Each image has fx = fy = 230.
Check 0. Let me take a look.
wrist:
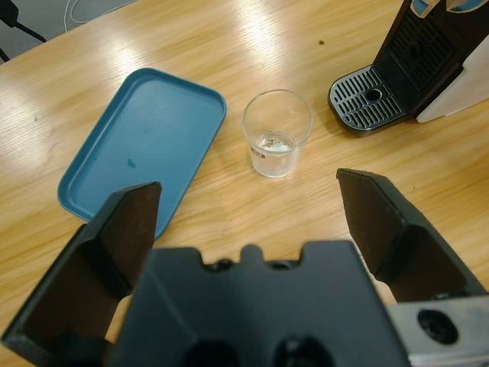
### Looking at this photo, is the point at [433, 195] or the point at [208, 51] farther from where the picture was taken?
The point at [208, 51]

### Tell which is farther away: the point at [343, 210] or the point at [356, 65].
The point at [356, 65]

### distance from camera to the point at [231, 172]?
307 mm

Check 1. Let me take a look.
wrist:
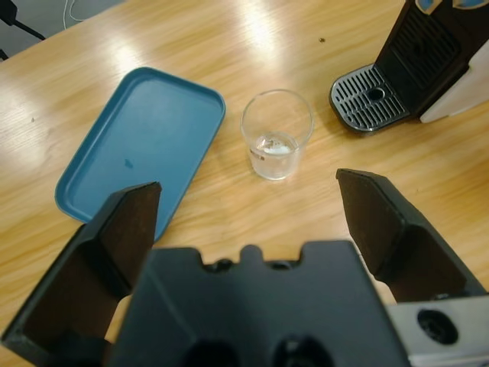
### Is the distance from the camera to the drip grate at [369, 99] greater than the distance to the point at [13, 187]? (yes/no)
No

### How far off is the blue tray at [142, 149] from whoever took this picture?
320 mm

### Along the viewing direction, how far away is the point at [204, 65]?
345 mm

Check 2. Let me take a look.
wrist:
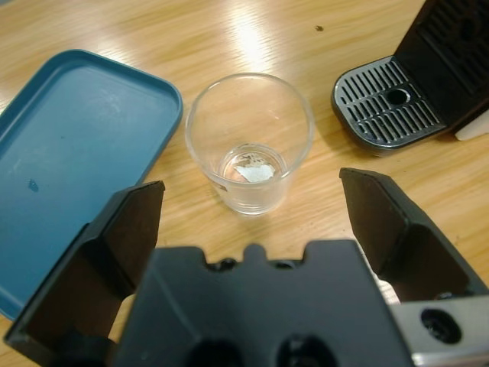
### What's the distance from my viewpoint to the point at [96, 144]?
217 mm

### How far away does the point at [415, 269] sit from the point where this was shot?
74 mm

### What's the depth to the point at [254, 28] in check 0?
361 mm

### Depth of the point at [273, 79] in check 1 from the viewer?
329 mm

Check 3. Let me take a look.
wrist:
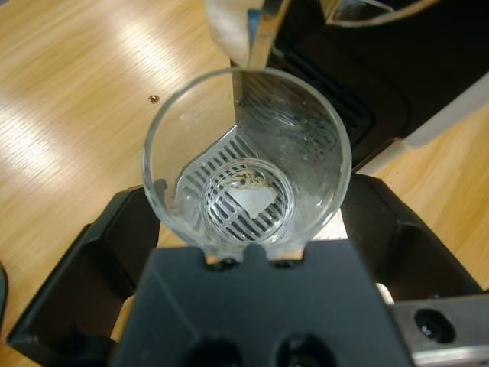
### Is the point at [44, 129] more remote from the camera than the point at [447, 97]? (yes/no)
Yes

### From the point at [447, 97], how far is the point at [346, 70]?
28 mm

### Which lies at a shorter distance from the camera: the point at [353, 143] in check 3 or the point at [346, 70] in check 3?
The point at [346, 70] in check 3

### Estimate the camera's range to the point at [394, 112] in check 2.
192 mm

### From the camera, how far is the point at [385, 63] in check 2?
205 mm

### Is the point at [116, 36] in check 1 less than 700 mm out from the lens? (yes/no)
Yes

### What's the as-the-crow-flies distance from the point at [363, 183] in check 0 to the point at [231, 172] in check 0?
226 mm

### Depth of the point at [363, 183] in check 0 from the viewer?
95 mm

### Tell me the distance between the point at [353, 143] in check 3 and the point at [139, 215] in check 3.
94 mm

